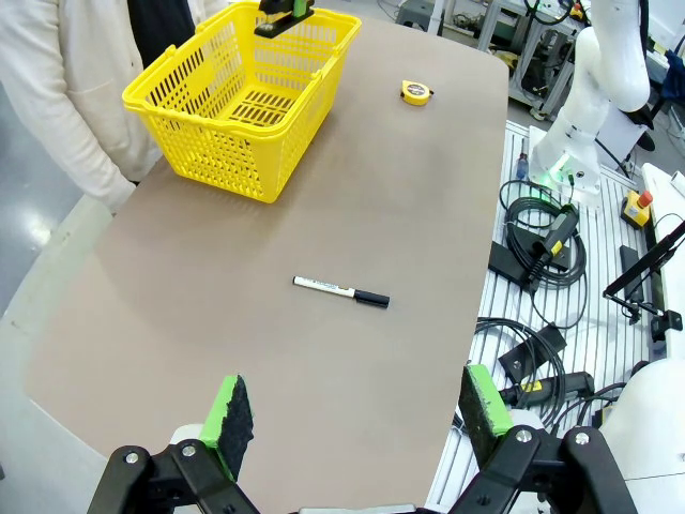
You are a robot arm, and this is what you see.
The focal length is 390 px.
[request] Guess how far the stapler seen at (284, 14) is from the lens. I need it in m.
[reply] The stapler seen at (284, 14) sits about 0.556 m away.
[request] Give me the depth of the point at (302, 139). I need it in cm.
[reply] The camera is 57.4 cm from the point at (302, 139).
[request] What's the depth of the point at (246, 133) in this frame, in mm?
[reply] The camera is 417 mm from the point at (246, 133).
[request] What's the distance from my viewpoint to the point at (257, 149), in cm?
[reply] It's about 45.5 cm away.
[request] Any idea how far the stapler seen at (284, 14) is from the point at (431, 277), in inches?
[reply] About 20.1 in.
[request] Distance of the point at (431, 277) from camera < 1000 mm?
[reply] yes
